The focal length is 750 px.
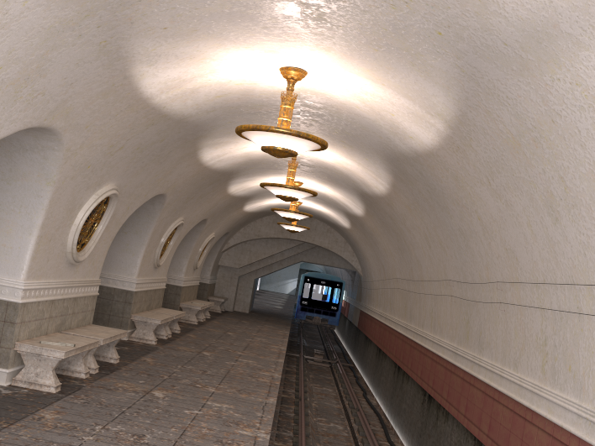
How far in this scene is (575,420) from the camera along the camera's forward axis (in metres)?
6.15

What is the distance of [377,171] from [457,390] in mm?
3610

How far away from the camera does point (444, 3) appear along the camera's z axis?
16.7 ft

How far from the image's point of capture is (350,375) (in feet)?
77.4

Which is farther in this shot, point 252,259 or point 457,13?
point 252,259

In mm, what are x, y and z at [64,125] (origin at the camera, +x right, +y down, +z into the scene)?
(-2335, -976, 7391)

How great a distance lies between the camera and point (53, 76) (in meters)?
6.31

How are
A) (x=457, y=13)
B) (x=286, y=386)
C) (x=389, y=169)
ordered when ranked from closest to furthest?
(x=457, y=13)
(x=389, y=169)
(x=286, y=386)

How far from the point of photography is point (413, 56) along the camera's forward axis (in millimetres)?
6336

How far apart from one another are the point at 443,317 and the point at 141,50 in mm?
7205

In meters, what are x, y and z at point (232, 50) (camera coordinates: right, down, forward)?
(-0.65, -1.71, 7.40)

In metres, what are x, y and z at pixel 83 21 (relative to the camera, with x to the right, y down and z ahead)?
(-1.65, -1.56, 5.72)

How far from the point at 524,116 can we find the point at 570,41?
1.34m

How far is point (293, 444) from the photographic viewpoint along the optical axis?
12.5m

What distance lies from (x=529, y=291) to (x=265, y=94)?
154 inches

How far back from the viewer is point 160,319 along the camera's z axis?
14.7 metres

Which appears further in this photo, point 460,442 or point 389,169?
point 389,169

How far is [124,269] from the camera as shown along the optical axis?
14.6 meters

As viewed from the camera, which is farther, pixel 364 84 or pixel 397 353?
pixel 397 353

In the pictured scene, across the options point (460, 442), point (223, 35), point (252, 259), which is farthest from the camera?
point (252, 259)

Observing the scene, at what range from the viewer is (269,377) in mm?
12939

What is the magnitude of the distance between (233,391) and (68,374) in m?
2.41

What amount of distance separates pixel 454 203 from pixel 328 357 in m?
20.7
